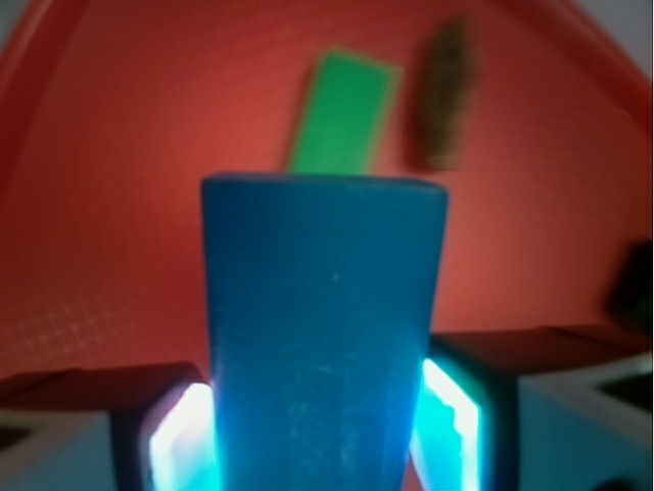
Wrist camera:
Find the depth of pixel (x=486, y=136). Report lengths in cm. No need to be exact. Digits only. 14
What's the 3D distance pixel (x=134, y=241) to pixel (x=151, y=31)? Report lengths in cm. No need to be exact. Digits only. 8
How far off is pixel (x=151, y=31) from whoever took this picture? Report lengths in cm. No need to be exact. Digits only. 12
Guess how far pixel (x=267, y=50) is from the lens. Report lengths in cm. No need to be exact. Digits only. 13
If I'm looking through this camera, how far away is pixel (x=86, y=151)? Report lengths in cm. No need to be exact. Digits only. 13
